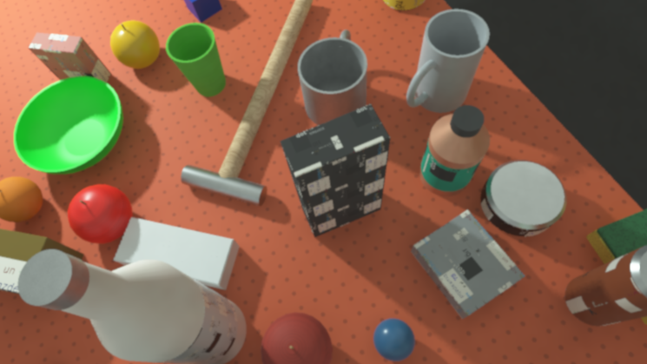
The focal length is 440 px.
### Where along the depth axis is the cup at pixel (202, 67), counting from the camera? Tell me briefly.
Approximately 56.7 centimetres.

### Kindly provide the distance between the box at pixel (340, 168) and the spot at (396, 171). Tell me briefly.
They're about 18.6 centimetres apart.

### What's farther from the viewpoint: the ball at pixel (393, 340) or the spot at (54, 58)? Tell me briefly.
The spot at (54, 58), by depth.

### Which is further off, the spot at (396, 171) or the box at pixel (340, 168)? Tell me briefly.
Looks like the spot at (396, 171).

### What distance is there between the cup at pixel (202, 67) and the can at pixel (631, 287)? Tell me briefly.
~51.1 centimetres

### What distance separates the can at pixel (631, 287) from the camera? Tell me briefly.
Roughly 37.2 centimetres from the viewpoint.

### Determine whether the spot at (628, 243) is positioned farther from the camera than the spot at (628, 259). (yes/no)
yes

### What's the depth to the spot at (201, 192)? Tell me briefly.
Roughly 57.2 centimetres from the viewpoint.

